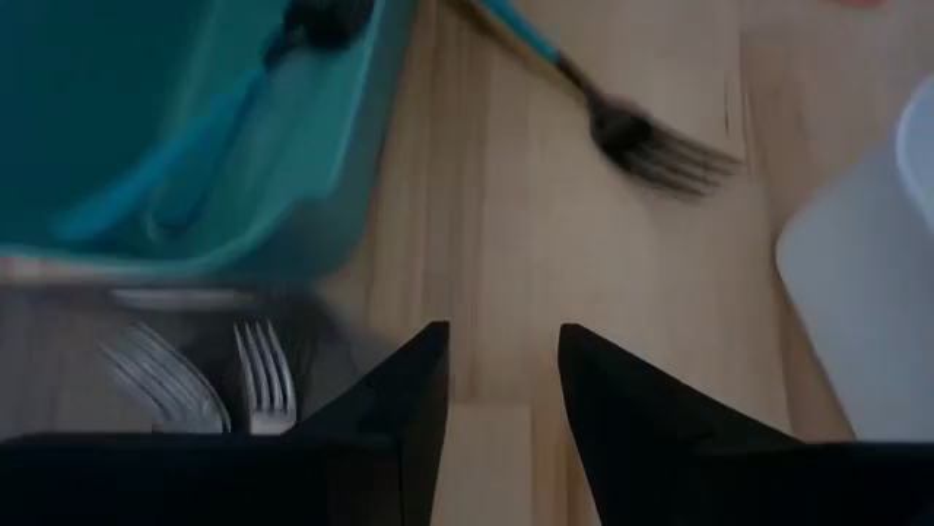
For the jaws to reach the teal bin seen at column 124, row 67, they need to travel 16.3 cm left, 6.8 cm up and 12.8 cm forward.
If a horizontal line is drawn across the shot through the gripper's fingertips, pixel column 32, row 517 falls below it.
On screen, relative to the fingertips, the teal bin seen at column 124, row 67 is higher.
